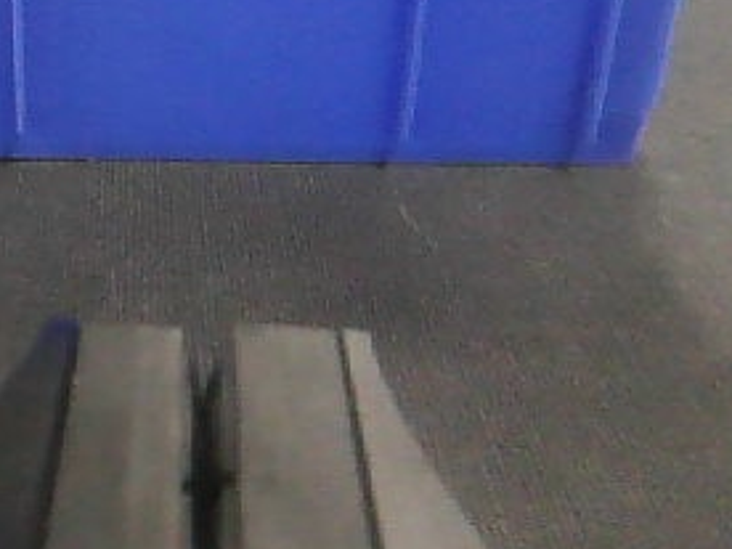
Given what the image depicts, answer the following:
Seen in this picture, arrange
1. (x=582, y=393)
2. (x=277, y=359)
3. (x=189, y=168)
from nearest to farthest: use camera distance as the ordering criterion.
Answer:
(x=277, y=359) < (x=582, y=393) < (x=189, y=168)

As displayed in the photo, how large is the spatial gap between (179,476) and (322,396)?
17mm

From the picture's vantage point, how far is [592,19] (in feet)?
1.488

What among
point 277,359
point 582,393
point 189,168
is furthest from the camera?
point 189,168

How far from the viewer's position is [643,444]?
35.4cm

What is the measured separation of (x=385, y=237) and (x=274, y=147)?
0.059 m

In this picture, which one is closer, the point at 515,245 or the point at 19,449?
the point at 19,449

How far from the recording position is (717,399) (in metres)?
0.376

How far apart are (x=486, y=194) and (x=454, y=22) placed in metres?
0.061

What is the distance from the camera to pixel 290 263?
406 millimetres

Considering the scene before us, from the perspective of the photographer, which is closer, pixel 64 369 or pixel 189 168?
pixel 64 369

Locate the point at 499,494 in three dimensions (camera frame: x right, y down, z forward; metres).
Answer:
(0.031, 0.052, 0.329)

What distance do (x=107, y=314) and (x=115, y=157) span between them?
9.6 centimetres

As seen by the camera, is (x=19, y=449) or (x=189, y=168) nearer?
(x=19, y=449)

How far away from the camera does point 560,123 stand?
47.5 centimetres

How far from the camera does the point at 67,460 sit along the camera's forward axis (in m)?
0.092

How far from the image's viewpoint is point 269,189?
44.6cm

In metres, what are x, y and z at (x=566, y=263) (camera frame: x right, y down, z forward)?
(0.062, -0.004, 0.428)

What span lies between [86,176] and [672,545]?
0.221m

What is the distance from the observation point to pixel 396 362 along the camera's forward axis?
0.370 metres

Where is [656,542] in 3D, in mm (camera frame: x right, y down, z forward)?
(65, 60, 323)

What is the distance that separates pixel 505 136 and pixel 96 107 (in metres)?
0.145

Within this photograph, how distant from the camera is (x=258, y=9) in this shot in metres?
0.429
